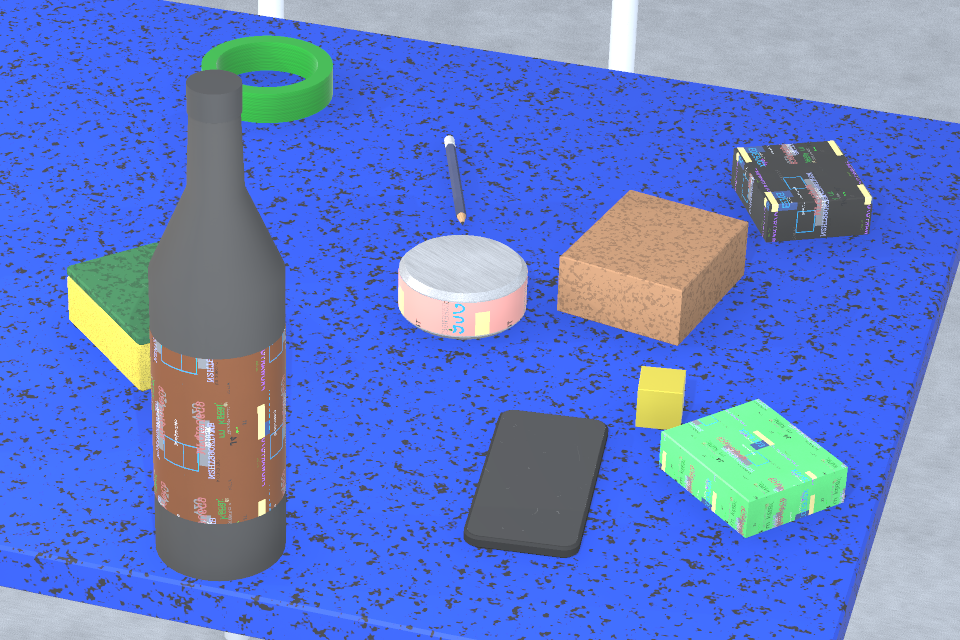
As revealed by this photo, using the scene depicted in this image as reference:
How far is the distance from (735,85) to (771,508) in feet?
8.637

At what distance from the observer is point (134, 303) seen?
6.332 ft

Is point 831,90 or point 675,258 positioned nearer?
point 675,258

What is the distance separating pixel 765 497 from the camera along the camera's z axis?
1.792 meters

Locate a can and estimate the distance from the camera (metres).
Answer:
(462,287), 1.972 metres

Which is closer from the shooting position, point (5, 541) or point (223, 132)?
point (223, 132)

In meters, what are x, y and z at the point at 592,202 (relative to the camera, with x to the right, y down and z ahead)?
(0.080, -0.083, 2.149)

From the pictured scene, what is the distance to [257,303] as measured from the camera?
1661mm

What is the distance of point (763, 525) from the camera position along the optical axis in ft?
5.914

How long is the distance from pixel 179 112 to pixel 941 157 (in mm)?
562

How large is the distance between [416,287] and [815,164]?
33.7cm

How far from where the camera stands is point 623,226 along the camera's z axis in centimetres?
203.3

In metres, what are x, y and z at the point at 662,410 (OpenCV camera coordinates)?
(0.114, 0.056, 1.891)

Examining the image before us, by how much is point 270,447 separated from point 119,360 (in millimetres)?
244

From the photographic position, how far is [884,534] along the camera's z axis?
342.5 cm

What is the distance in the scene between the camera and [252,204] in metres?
1.661

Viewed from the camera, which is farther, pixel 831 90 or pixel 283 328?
pixel 831 90

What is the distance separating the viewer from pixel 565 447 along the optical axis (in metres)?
1.863

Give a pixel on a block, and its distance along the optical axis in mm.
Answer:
(660, 398), 1887 mm
